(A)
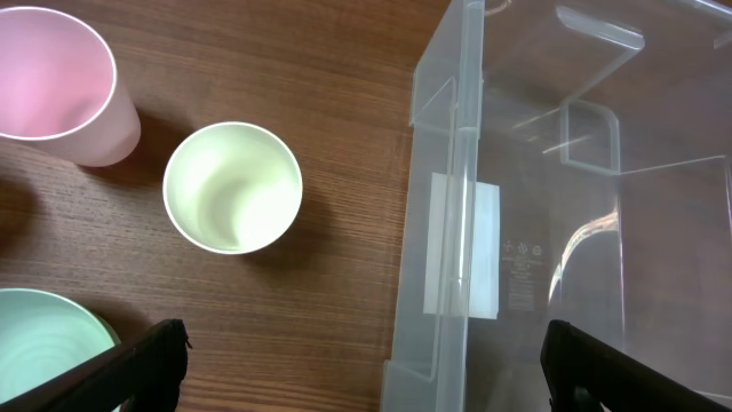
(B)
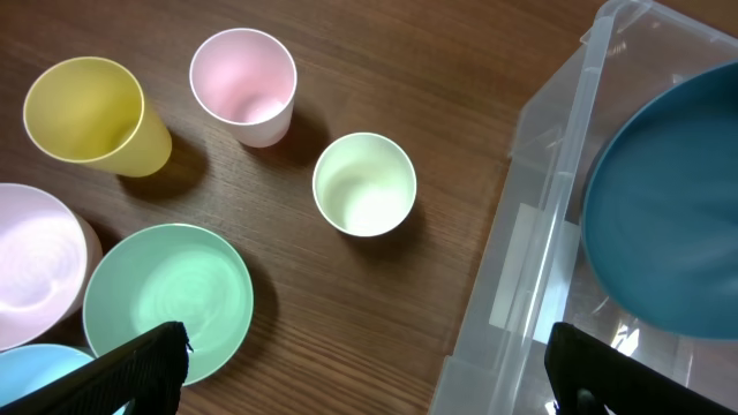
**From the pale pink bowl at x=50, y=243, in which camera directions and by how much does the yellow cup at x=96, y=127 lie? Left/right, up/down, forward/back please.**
1.6 in to the right, 3.9 in up and 0.1 in back

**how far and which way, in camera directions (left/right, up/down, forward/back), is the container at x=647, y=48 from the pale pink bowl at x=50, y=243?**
19.8 in to the right, 6.5 in up and 0.1 in back

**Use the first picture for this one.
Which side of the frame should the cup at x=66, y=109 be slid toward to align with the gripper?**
right

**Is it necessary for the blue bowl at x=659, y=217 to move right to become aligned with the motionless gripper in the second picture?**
nope

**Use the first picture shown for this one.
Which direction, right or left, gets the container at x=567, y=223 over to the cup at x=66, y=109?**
left

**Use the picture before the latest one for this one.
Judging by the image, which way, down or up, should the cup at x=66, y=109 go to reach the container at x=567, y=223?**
down

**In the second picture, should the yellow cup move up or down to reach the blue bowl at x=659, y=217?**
down

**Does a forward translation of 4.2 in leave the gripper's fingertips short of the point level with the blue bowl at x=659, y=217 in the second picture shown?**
yep

